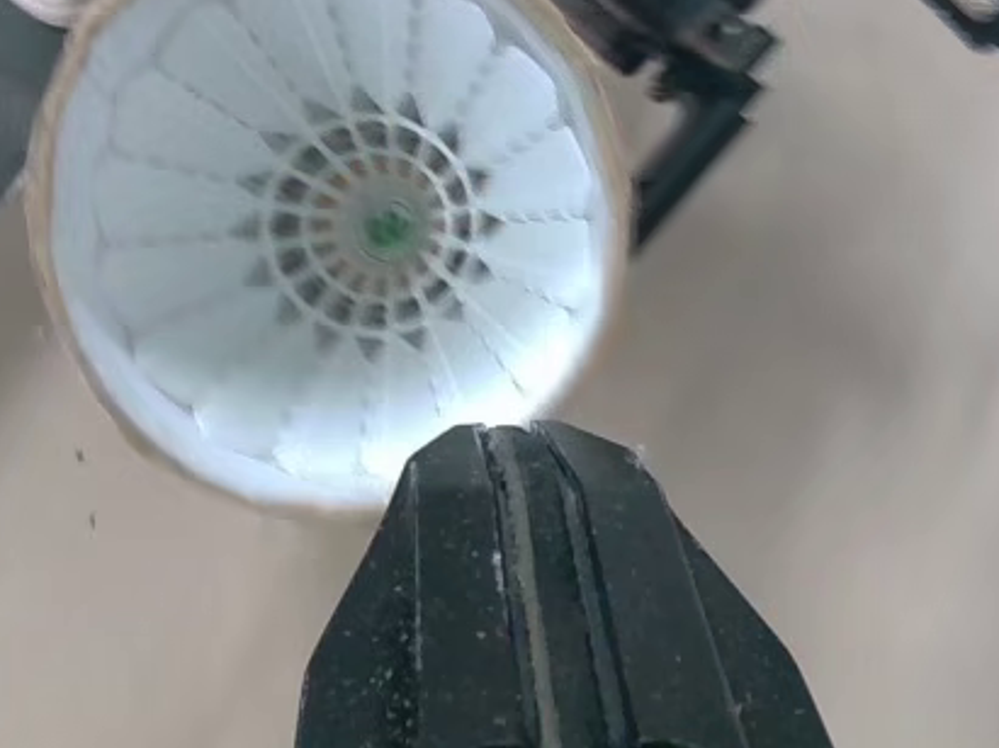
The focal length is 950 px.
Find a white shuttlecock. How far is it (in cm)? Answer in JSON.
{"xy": [353, 234], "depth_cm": 14.2}
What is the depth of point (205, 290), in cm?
13.1
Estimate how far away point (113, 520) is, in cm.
22.3
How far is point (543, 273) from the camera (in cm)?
13.5
